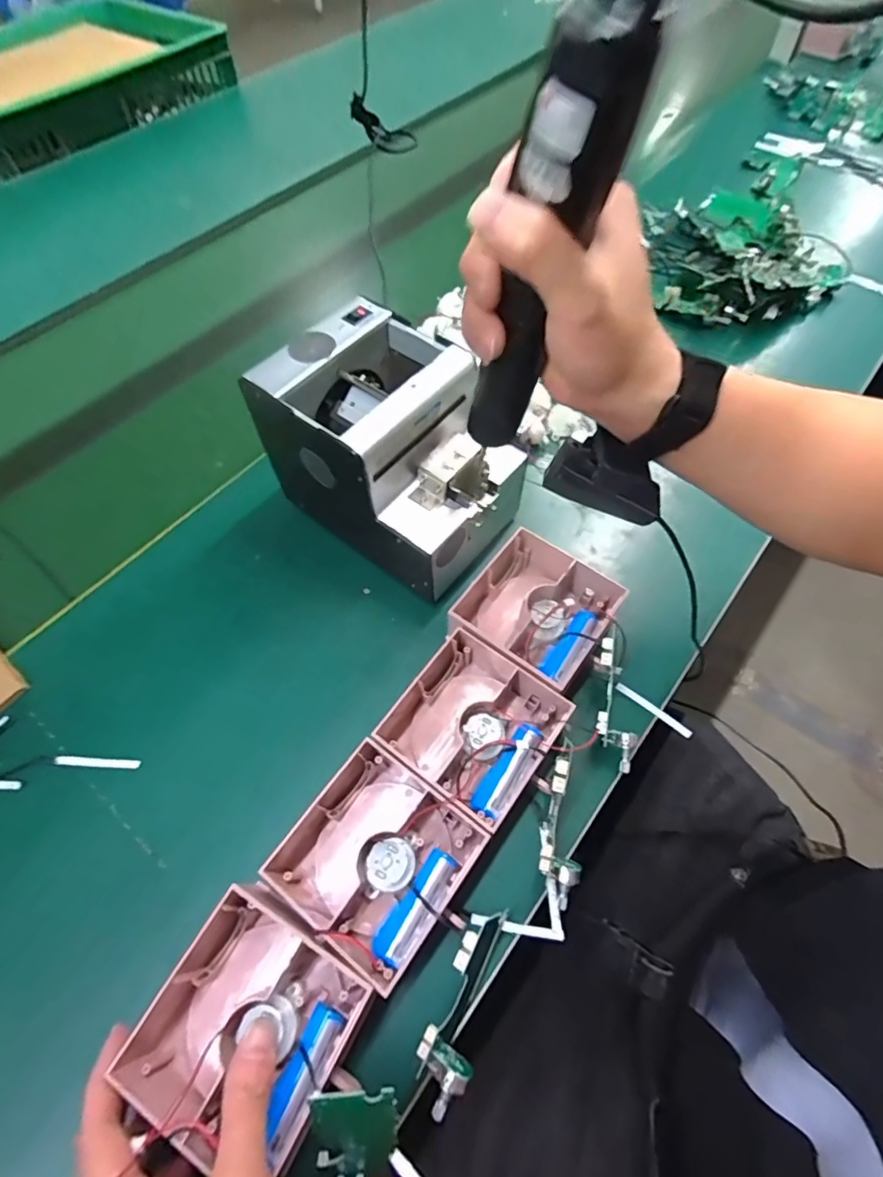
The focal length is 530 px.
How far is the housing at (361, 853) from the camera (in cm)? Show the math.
Edge pixels: (435, 790), (316, 935)
Physical size ≈ 11.9 cm
Size in the image = √((435 - 316)² + (935 - 790)²) = 188 px
Depth = focal length · physical size / size in the image = 530 · 11.9 / 188 = 33.5 cm
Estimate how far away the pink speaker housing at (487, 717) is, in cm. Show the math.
Edge pixels: (412, 682), (534, 771)
Physical size ≈ 10.7 cm
Size in the image = √((534 - 412)² + (771 - 682)²) = 151 px
Depth = focal length · physical size / size in the image = 530 · 10.7 / 151 = 37.6 cm
